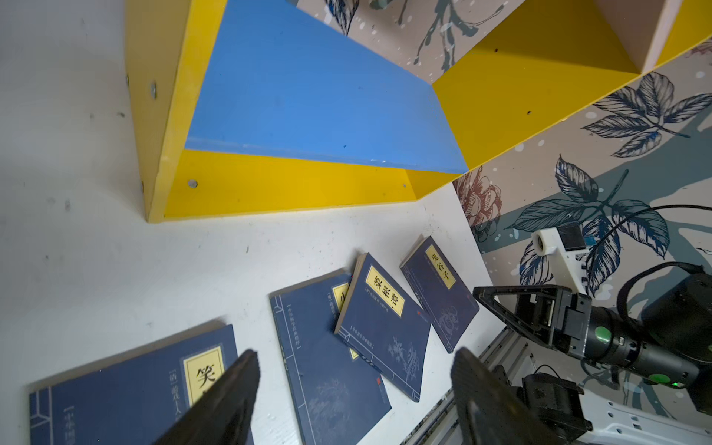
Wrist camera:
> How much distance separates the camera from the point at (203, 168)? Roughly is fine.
30cm
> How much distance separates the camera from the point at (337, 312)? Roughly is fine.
35cm
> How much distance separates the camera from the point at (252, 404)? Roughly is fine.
9cm
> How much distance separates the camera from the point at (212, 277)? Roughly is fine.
28cm
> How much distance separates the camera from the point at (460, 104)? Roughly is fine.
51cm
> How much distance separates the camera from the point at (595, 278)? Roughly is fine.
61cm
